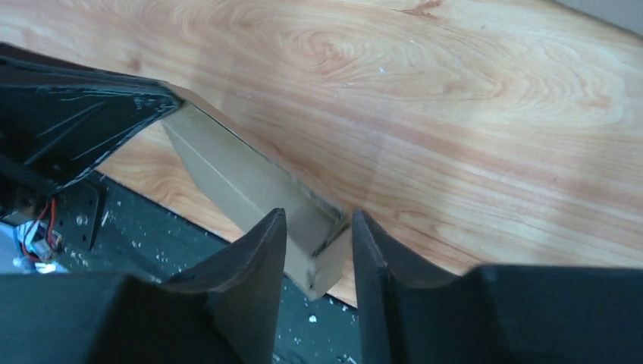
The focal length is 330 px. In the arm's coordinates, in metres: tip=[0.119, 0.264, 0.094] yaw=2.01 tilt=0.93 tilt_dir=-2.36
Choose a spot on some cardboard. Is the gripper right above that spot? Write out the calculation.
Cardboard: at (249, 186)
Spot straight below the gripper: (312, 217)
Offset right in the image ≈ -0.036 m
Offset up in the image ≈ 0.015 m
Image right, in the arm's axes = (cos(yaw), sin(yaw)) = (cos(2.01), sin(2.01)) = (-0.425, 0.905)
Image up, in the arm's axes = (-sin(yaw), cos(yaw)) = (-0.905, -0.425)
Move = offset right * image right + offset up * image up = -0.036 * (-0.425, 0.905) + 0.015 * (-0.905, -0.425) = (0.002, -0.039) m
Target = tip + move = (0.119, 0.264) + (0.002, -0.039) = (0.121, 0.225) m
Distance to move = sqrt(0.002^2 + (-0.039)^2) = 0.039 m
Lined up (within 0.02 m)? 0.039 >= 0.02, so no
